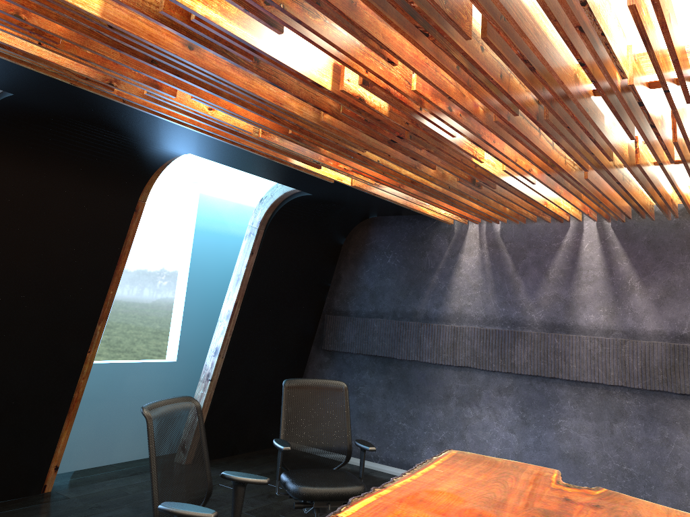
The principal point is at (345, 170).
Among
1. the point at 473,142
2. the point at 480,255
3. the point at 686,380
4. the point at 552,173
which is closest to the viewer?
the point at 473,142

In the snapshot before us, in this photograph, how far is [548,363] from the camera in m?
6.19

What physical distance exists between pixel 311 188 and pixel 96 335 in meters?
2.49

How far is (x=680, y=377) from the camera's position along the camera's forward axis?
551cm

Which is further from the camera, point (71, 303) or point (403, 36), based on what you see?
point (71, 303)

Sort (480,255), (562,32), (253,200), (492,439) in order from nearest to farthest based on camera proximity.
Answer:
(562,32), (492,439), (480,255), (253,200)

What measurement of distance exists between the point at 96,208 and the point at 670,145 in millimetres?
4509

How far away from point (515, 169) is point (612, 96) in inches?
57.6

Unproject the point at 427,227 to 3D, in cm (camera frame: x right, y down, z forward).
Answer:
(104, 73, 741)

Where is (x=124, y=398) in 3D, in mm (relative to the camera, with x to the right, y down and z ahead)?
(-2448, 2542, 6555)

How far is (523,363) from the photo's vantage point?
6337mm

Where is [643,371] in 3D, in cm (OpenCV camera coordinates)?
(287, 195, 569)

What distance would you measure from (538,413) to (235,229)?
439 cm

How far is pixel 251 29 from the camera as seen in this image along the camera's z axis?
268 cm

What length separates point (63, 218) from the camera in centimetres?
496

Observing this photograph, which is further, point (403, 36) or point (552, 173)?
point (552, 173)

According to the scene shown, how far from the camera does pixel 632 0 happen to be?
6.96 ft

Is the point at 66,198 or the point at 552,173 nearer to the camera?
the point at 552,173

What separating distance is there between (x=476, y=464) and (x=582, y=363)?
242cm

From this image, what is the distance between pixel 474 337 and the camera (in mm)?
6714

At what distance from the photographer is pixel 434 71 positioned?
295cm

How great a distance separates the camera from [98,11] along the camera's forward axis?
252 centimetres

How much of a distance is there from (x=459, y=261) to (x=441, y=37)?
4.91 meters
